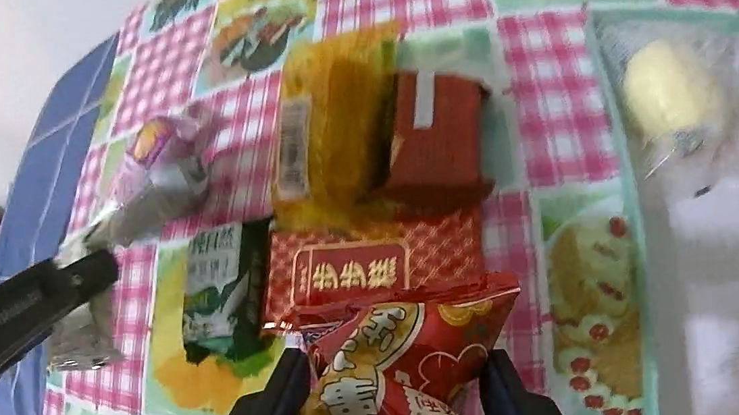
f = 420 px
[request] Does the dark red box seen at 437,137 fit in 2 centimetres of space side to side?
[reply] no
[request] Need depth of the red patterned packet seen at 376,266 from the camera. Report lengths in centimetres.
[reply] around 19.4 centimetres
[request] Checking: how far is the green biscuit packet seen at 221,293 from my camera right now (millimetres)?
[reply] around 199 millimetres
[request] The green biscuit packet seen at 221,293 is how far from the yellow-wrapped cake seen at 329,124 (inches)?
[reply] around 3.9 inches
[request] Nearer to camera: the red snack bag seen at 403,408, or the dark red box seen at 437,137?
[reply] the red snack bag
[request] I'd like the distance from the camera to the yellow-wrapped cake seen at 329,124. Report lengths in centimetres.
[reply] around 18.2 centimetres
